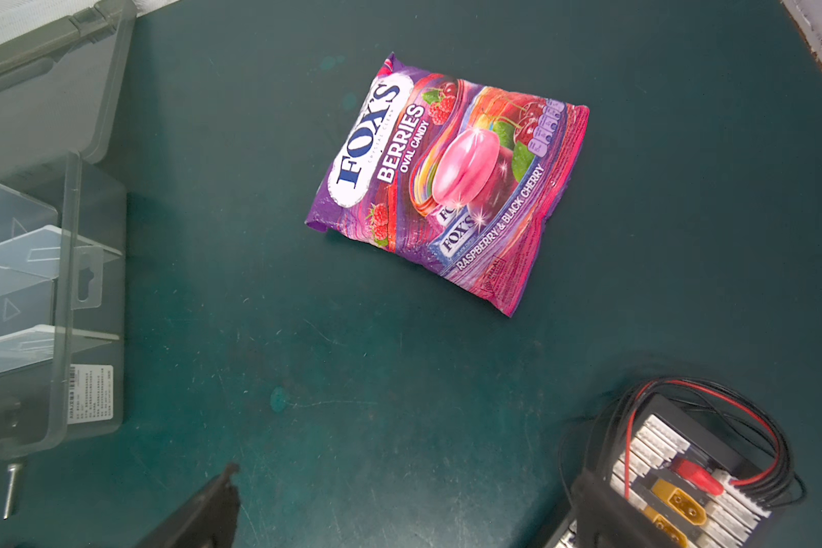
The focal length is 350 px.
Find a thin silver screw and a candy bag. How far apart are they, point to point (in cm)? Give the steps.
Thin silver screw: at (11, 487), depth ≈ 25.3 cm
Candy bag: at (445, 182), depth ≈ 21.1 cm
Offset across the image ≈ 36.9 cm
Depth offset = 25.3 - 21.1 = 4.2 cm
Distance = √(offset across the image² + depth offset²) = √(36.9² + 4.2²) = 37.1 cm
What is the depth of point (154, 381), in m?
0.253
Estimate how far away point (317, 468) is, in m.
0.218
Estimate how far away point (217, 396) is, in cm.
24.1
